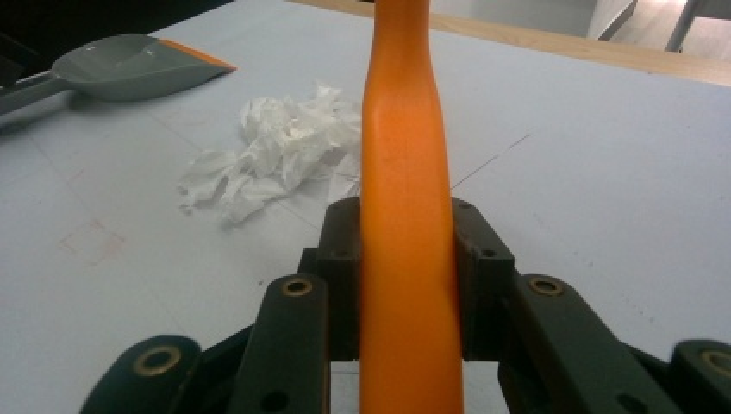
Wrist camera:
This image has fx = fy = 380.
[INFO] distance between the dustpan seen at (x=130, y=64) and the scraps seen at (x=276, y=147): 12 inches
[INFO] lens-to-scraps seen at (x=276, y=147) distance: 10 inches
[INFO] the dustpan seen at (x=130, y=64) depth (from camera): 17 inches
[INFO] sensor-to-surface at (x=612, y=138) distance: 10 inches
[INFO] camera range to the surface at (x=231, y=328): 8 inches
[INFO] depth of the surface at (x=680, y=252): 8 inches
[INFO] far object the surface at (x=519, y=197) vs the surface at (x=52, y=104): the surface at (x=52, y=104)
